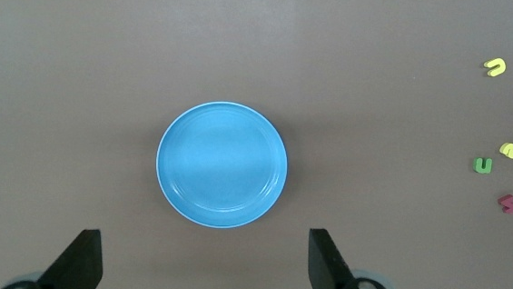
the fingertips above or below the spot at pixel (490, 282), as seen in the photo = above
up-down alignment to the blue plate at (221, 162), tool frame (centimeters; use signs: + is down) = 6
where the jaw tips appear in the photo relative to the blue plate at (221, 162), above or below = below
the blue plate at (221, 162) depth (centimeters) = 55
